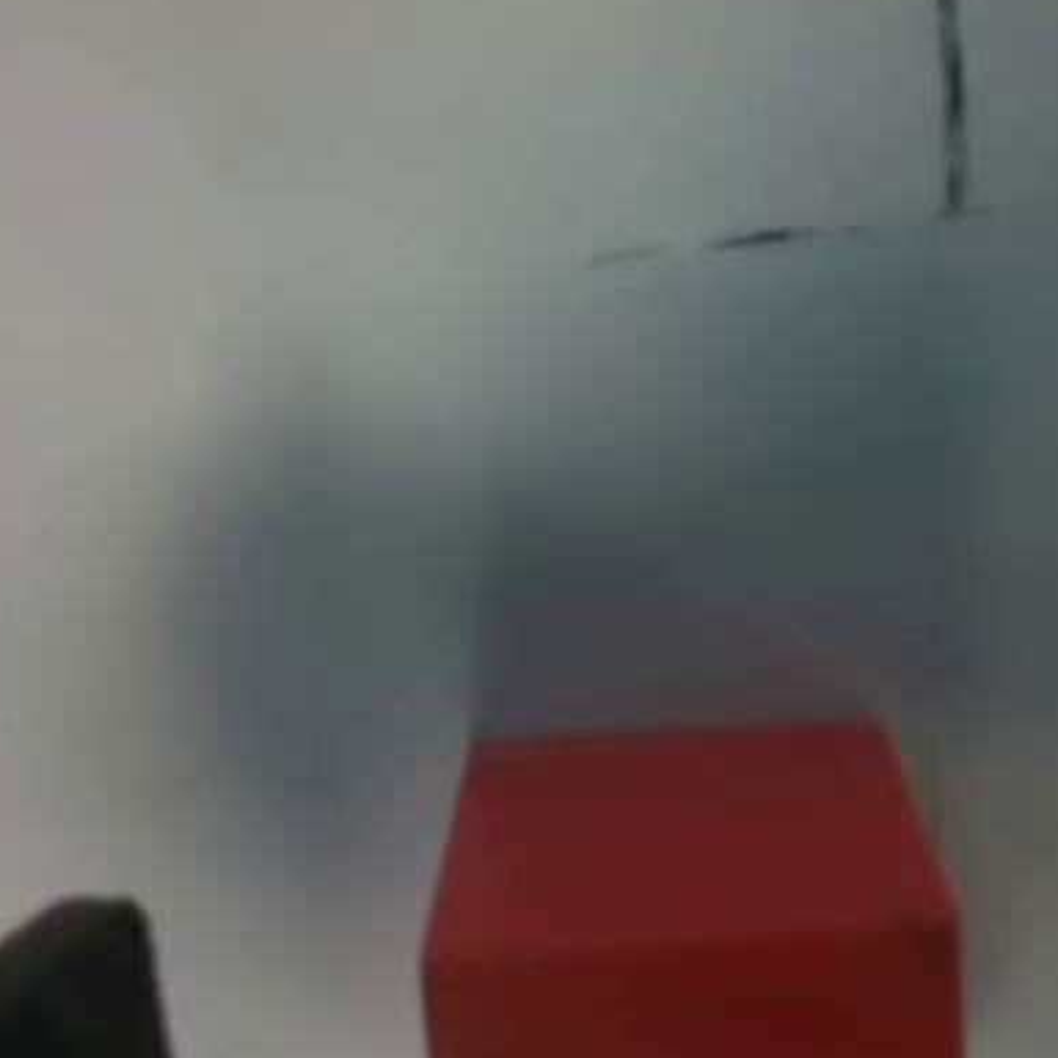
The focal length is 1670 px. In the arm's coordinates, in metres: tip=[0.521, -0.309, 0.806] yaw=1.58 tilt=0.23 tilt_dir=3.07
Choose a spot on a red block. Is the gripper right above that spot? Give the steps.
Red block: at (690, 949)
Spot straight below the gripper: (756, 905)
Gap right in the picture ~ -0.005 m
Gap up in the picture ~ -0.003 m
Picture right, in the arm's axes = (cos(yaw), sin(yaw)) = (cos(1.58), sin(1.58)) = (-0.009, 1.000)
Picture up, in the arm's axes = (-sin(yaw), cos(yaw)) = (-1.000, -0.009)
Move = gap right * picture right + gap up * picture up = -0.005 * (-0.009, 1.000) + (-0.003) * (-1.000, -0.009) = (0.003, -0.005) m
Goal = tip + move = (0.521, -0.309) + (0.003, -0.005) = (0.524, -0.314) m
Distance to move = sqrt(0.003**2 + (-0.005)**2) = 0.006 m
Lined up (within 0.02 m)? 0.006 < 0.02, so yes
